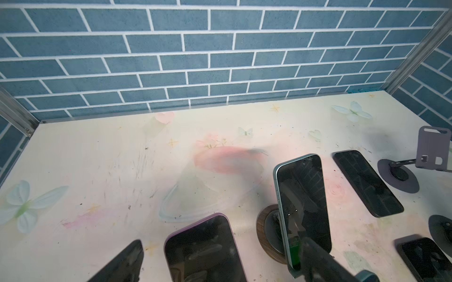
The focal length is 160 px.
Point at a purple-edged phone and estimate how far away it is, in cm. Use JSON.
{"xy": [203, 249], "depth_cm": 16.5}
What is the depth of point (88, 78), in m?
0.40
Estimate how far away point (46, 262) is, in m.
0.25
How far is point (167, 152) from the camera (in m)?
0.39
